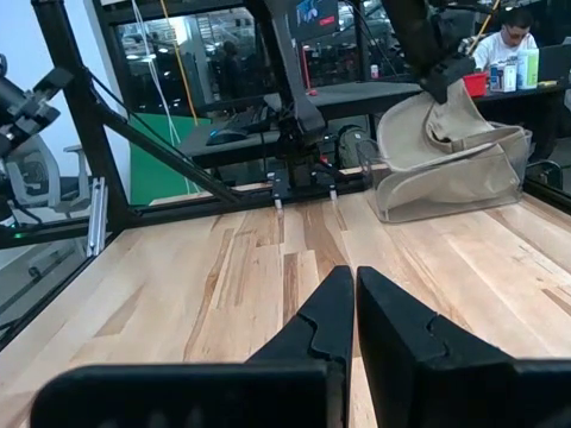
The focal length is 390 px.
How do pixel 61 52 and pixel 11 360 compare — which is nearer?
pixel 11 360

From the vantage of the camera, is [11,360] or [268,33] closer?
[11,360]

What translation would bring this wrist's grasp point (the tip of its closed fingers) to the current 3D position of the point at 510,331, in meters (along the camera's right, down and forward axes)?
(0.183, 0.087, 0.220)

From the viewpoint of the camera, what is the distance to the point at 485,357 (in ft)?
0.19

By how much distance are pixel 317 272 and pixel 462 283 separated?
0.579ft

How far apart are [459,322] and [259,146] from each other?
0.85 metres

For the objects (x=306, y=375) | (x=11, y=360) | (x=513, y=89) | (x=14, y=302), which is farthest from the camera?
(x=14, y=302)

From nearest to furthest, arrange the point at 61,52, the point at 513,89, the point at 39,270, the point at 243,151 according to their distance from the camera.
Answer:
1. the point at 61,52
2. the point at 243,151
3. the point at 513,89
4. the point at 39,270

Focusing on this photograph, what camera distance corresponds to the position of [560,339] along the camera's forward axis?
1.002 ft

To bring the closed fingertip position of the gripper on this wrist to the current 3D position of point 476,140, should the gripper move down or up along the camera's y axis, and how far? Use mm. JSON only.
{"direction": "up", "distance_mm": 140}

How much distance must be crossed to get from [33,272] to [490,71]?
3.64m

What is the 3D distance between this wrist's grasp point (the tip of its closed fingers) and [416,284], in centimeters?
34.9

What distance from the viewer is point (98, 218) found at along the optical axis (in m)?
0.71

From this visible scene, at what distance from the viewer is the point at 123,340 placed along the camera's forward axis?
1.433 feet

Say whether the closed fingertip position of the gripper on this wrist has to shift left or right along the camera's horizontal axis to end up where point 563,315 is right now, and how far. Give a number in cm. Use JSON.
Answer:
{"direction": "right", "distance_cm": 23.7}

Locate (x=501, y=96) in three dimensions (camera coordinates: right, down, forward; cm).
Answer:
(136.7, -74.3, 231.3)

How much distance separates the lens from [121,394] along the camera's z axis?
3.6cm

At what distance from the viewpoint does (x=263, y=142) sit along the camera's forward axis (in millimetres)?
1096

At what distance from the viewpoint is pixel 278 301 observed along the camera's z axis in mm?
450

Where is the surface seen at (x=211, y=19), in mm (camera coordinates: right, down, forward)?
(-649, -1725, 3479)

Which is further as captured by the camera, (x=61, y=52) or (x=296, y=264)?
(x=61, y=52)

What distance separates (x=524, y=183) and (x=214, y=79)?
133.60 inches

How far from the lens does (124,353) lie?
413 mm

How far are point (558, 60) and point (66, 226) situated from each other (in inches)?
117.57

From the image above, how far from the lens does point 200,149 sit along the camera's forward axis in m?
1.17

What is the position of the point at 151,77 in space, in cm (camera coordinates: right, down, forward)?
(-120.4, -123.8, 361.7)

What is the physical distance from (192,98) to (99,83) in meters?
3.11
